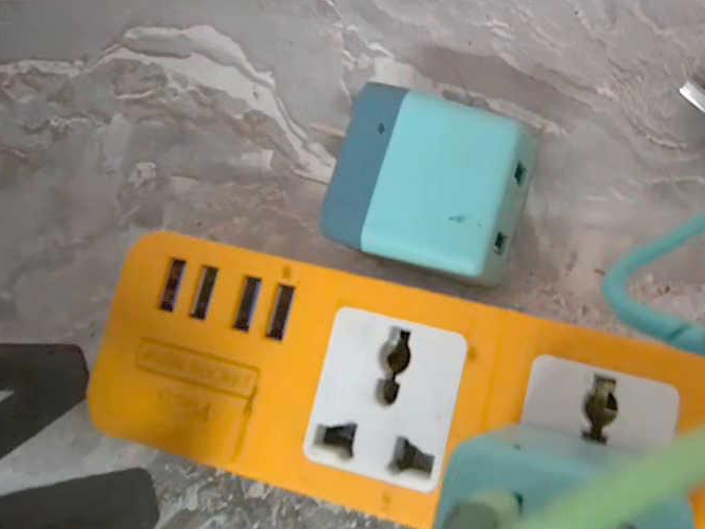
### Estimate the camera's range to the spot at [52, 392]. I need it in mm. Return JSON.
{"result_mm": 210}

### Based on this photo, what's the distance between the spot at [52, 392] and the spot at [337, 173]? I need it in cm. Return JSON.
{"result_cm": 8.6}

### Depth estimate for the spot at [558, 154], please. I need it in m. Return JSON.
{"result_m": 0.196}

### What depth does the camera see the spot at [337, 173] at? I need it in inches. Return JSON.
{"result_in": 7.6}

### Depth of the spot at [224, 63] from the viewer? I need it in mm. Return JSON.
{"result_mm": 251}

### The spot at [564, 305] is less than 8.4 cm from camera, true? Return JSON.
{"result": false}

